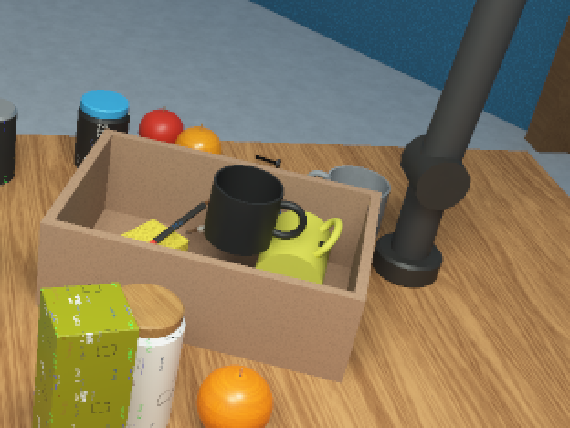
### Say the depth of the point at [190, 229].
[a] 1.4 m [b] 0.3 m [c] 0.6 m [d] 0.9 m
[a] 1.4 m

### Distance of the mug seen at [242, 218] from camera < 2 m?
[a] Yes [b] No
[a] Yes

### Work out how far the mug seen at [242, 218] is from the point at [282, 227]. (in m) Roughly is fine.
0.1 m.

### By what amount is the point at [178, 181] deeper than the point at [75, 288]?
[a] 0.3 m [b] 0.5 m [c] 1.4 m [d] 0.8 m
[b] 0.5 m

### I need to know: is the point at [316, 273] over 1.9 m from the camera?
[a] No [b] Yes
[a] No

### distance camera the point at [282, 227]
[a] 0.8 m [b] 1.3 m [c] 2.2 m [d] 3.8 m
[b] 1.3 m

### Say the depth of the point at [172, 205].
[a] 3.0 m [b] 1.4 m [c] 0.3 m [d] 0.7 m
[b] 1.4 m

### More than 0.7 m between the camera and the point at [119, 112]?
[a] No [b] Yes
[b] Yes

